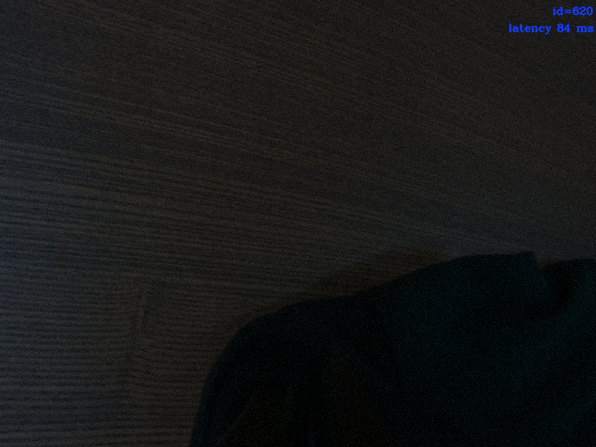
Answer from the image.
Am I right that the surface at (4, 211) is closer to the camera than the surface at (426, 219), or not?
Yes.
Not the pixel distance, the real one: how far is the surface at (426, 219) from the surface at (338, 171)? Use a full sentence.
The Euclidean distance from the surface at (426, 219) to the surface at (338, 171) measures 5.7 centimeters.
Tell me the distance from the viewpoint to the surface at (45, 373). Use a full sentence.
The camera is separated from the surface at (45, 373) by 13.7 centimeters.
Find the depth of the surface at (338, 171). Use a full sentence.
The surface at (338, 171) lies at roughly 20.0 centimeters from the camera.
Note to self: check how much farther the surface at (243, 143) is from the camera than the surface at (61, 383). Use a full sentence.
How much farther the surface at (243, 143) is than the surface at (61, 383) from the camera: 4.6 centimeters.
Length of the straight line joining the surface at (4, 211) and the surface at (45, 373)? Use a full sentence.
Between the surface at (4, 211) and the surface at (45, 373), the distance is 5.7 centimeters.
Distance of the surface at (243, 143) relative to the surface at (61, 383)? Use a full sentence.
In the real scene, the surface at (61, 383) and the surface at (243, 143) are separated by 11.5 centimeters, point to point.
